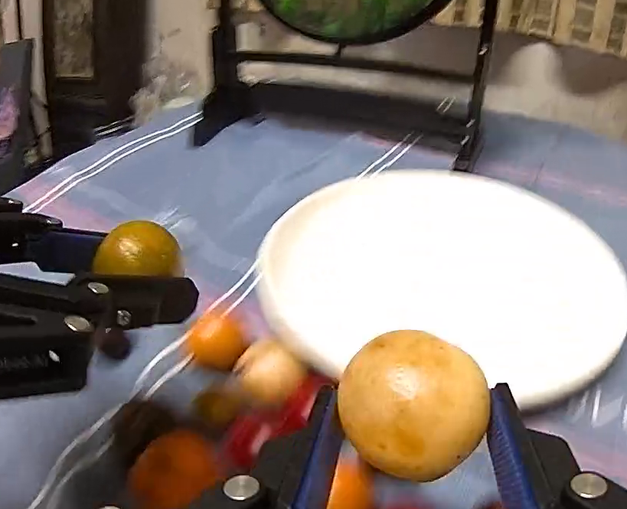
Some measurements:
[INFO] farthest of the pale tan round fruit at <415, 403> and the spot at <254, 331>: the spot at <254, 331>
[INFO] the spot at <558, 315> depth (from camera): 0.290 m
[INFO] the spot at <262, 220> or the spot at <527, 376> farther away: the spot at <262, 220>
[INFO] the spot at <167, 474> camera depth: 0.181 m
